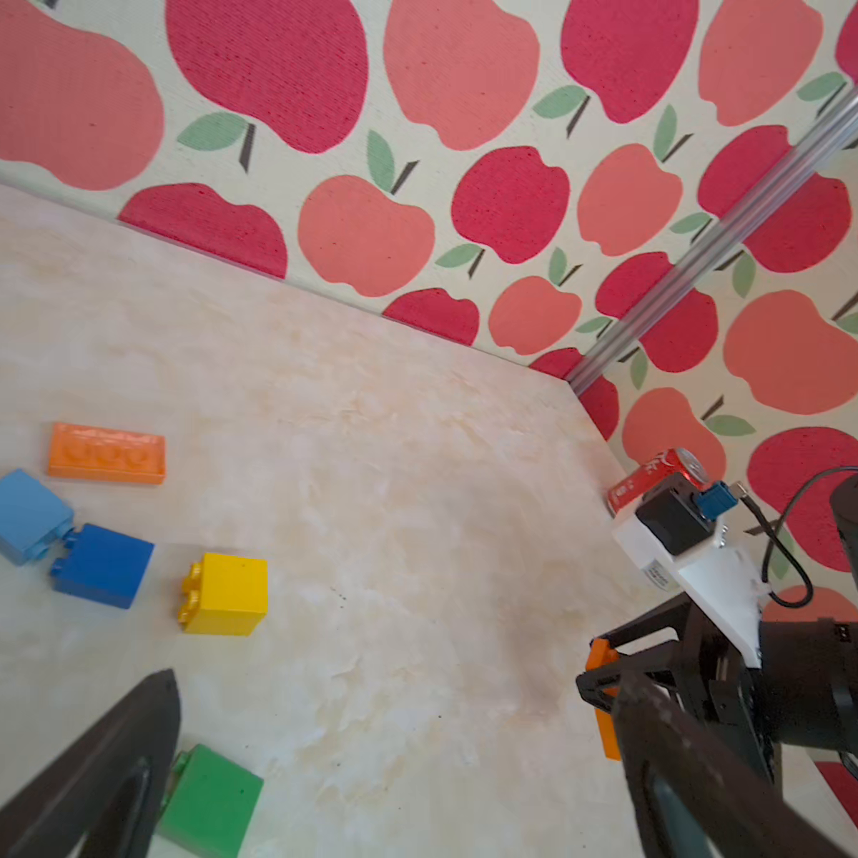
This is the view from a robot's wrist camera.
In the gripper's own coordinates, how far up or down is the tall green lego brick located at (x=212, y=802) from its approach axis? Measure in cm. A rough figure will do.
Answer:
16 cm down
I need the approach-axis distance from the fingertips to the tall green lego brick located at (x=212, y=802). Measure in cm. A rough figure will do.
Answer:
6 cm
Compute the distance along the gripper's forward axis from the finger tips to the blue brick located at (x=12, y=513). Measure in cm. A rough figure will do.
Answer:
14 cm
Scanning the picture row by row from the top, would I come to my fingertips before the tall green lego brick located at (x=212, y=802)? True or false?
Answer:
True
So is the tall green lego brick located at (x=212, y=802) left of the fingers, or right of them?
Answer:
Left
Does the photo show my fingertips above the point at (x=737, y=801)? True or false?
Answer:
True
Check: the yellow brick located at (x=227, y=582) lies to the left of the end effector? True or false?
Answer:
True
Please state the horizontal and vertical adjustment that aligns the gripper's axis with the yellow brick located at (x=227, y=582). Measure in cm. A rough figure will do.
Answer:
10 cm to the left, then 11 cm down
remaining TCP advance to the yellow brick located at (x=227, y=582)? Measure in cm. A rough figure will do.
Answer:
14 cm
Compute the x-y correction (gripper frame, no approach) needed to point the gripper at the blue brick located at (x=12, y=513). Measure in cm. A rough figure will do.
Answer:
20 cm to the left, then 7 cm down
